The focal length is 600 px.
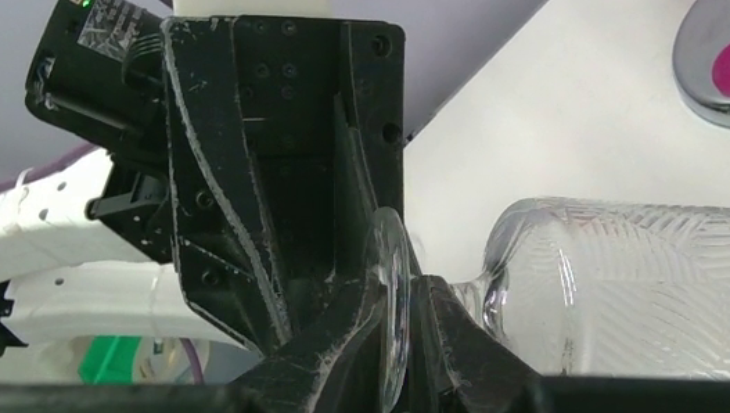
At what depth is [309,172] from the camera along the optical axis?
0.23 m

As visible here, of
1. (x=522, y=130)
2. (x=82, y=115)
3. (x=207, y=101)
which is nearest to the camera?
(x=207, y=101)

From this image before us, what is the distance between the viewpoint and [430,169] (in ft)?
2.12

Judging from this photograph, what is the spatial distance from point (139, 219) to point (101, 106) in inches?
3.12

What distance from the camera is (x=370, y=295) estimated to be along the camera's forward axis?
124 millimetres

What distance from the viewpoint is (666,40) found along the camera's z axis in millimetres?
474

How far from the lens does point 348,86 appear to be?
214mm

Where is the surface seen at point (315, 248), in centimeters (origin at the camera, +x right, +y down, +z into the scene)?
(-1.8, 1.6, 22.8)

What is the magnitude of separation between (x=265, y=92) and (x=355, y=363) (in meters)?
0.15

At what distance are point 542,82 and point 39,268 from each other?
0.45 m

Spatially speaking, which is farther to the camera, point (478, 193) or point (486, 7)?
point (486, 7)

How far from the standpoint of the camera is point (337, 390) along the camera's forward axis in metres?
0.08

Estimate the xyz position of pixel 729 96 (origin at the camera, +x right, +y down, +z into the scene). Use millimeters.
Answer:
(248, -75, 389)

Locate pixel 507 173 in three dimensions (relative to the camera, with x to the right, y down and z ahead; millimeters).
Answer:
(134, -30, 551)

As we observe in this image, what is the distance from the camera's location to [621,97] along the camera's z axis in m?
0.48

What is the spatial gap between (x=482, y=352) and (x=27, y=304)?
0.46m

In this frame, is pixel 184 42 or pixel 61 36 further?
pixel 61 36

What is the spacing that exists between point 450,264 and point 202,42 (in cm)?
39.9

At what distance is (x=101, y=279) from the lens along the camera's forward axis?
1.528 feet

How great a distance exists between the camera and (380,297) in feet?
0.42

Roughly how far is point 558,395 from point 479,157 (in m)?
0.57

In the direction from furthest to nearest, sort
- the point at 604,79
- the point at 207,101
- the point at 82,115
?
the point at 604,79 > the point at 82,115 > the point at 207,101

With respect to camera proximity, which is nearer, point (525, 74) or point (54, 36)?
point (54, 36)
